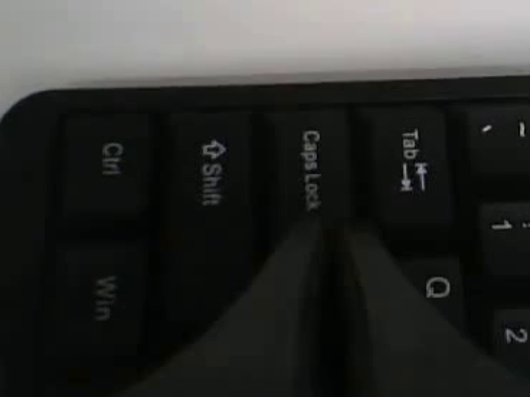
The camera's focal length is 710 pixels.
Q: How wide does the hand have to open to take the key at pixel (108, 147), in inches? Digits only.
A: 0.6
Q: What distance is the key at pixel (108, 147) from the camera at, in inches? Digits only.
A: 5.3
